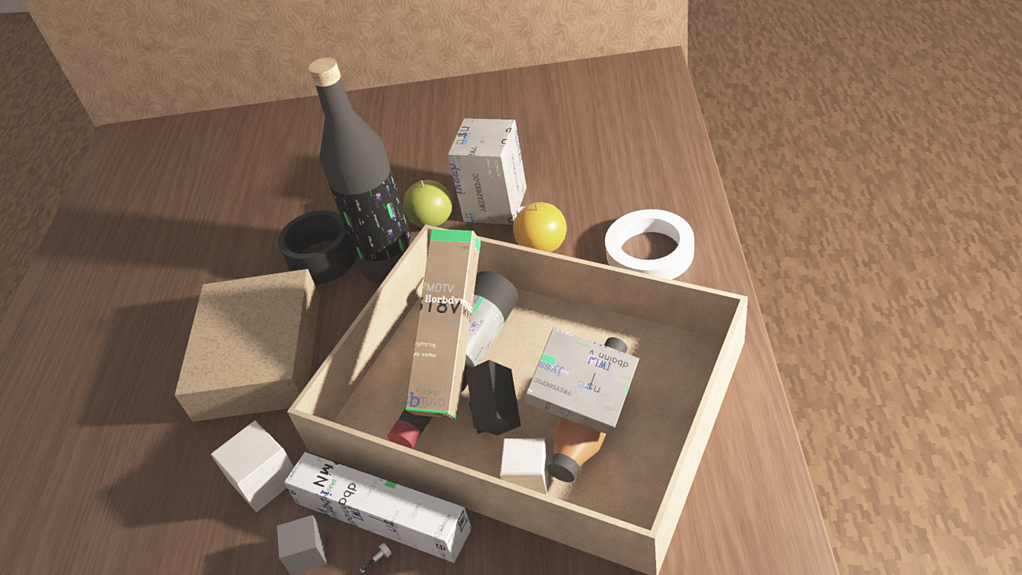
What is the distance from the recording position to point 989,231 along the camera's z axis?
6.769ft

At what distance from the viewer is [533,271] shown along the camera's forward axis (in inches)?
41.74

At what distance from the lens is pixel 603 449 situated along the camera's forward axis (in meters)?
0.920

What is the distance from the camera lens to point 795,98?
2516 millimetres

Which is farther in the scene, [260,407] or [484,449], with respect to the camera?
[260,407]

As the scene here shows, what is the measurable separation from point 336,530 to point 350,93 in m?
0.810

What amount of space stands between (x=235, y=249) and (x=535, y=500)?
0.634m

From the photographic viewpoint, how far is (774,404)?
0.931 metres

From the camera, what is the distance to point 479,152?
1.114 m

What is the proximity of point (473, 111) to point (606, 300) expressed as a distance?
1.582ft

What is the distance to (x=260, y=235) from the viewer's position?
124.5 cm

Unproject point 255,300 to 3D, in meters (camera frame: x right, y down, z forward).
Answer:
(-0.311, 0.016, 1.076)

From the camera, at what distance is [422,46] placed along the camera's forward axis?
55.85 inches

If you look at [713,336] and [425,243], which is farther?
[425,243]

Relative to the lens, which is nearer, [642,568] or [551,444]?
[642,568]

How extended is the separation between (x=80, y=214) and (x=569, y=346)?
0.858m

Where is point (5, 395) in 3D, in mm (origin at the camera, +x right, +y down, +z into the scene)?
(-629, 135, 1099)
